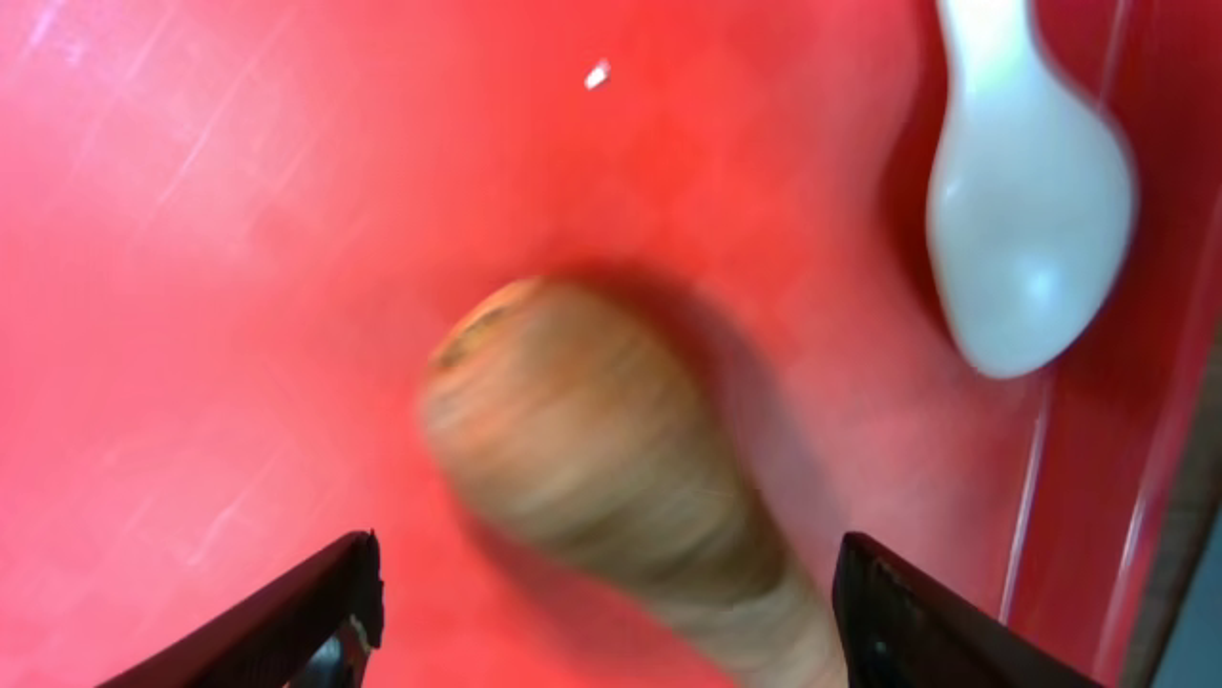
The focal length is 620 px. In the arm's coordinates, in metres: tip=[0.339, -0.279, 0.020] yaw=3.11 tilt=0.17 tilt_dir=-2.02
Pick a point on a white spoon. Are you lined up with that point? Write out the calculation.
White spoon: pixel (1030, 211)
Where the gripper would land: (601, 509)
Offset right in the picture ≈ 0.069 m
Offset up in the picture ≈ 0.052 m
Picture right, in the arm's axes = (cos(yaw), sin(yaw)) = (cos(3.11), sin(3.11)) = (-1.000, 0.032)
Picture up, in the arm's axes = (-sin(yaw), cos(yaw)) = (-0.032, -1.000)
Move = offset right × picture right + offset up × picture up = 0.069 × (-1.000, 0.032) + 0.052 × (-0.032, -1.000) = (-0.071, -0.050) m
Goal = tip + move = (0.339, -0.279) + (-0.071, -0.050) = (0.268, -0.329) m
Distance to move = √((-0.071)² + (-0.050)²) = 0.087 m
Lined up (within 0.02 m)? 0.087 ≥ 0.02, so no
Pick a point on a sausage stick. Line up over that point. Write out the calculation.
Sausage stick: pixel (611, 499)
Where the gripper would land: (601, 509)
Offset right in the picture ≈ 0.002 m
Offset up in the picture ≈ 0.002 m
Picture right, in the arm's axes = (cos(yaw), sin(yaw)) = (cos(3.11), sin(3.11)) = (-1.000, 0.032)
Picture up, in the arm's axes = (-sin(yaw), cos(yaw)) = (-0.032, -1.000)
Move = offset right × picture right + offset up × picture up = 0.002 × (-1.000, 0.032) + 0.002 × (-0.032, -1.000) = (-0.002, -0.002) m
Goal = tip + move = (0.339, -0.279) + (-0.002, -0.002) = (0.337, -0.281) m
Distance to move = √((-0.002)² + (-0.002)²) = 0.003 m
Already lined up (within 0.02 m)? 0.003 < 0.02, so yes
